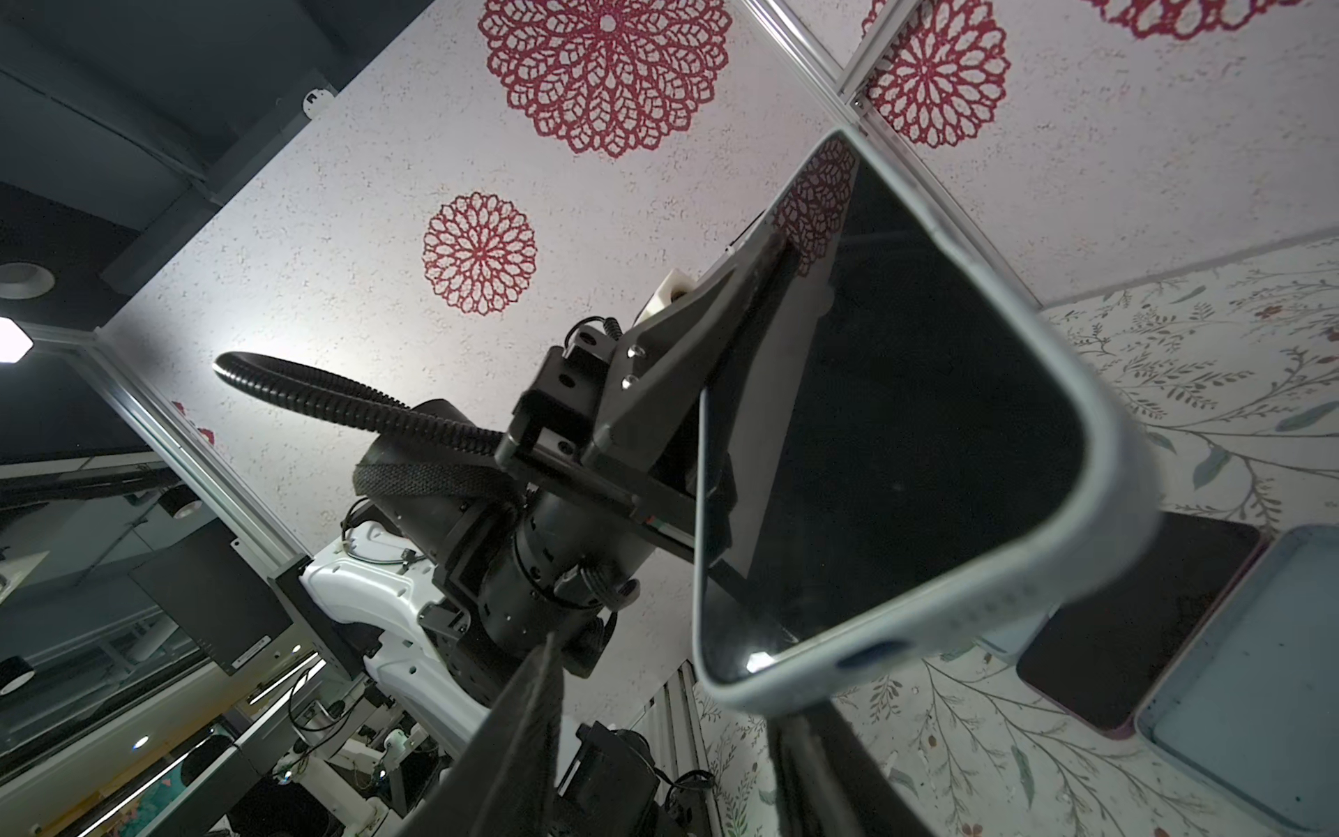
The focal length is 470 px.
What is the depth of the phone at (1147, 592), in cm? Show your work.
Real size ≈ 14.8 cm
Opposite edges: (1066, 709), (1201, 517)
Size in pixels = √((1201 − 1066)² + (709 − 517)²) = 235 px
Distance = focal length × real size ÷ size in pixels = 470 × 14.8 ÷ 235 = 29.6 cm
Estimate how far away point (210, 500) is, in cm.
65.2
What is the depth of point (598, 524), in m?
0.18
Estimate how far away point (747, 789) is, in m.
0.44
